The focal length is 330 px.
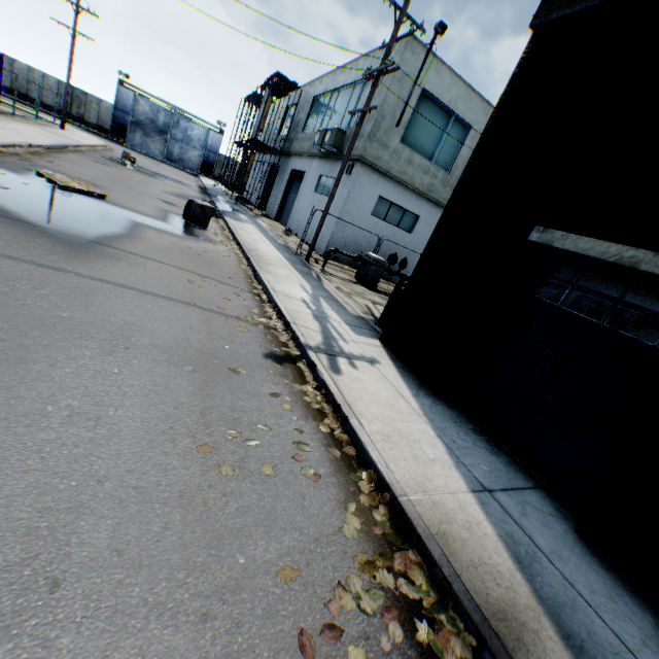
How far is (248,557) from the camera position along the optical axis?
2.41m

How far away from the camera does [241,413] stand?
382 cm

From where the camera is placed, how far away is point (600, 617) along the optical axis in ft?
9.70

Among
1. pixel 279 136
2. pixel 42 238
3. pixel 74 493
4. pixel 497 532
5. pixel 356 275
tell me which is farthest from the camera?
pixel 279 136

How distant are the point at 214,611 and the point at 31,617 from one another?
93 centimetres

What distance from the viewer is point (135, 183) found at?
15.9 metres

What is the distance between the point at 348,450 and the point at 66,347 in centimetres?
339

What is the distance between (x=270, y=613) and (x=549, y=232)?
569 cm

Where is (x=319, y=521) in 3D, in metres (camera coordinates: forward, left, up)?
(2.93, 0.09, -1.71)

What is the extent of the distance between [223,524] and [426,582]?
1750mm

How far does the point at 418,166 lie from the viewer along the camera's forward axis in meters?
16.5

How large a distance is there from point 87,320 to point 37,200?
19.6ft

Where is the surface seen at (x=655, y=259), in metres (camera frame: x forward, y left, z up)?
(3.83, -3.79, 0.81)

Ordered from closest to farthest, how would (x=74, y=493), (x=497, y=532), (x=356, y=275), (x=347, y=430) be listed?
(x=74, y=493)
(x=497, y=532)
(x=347, y=430)
(x=356, y=275)

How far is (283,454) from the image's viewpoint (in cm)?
349

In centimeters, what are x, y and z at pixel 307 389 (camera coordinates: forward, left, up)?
(486, 33, -89)

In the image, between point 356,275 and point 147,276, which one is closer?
point 147,276

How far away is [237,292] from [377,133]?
1188 centimetres

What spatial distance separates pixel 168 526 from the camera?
7.80ft

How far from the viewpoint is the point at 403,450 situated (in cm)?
409

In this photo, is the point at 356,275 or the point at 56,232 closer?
the point at 56,232

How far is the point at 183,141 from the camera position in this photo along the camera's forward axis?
134 ft

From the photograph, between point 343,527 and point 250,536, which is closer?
point 250,536
